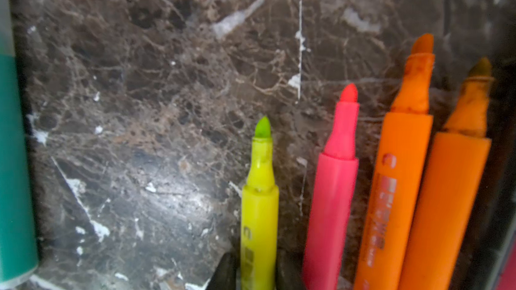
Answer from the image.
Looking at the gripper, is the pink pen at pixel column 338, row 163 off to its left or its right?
right
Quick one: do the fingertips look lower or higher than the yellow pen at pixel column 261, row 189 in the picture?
lower
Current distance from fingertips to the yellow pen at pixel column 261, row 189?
4.0 cm
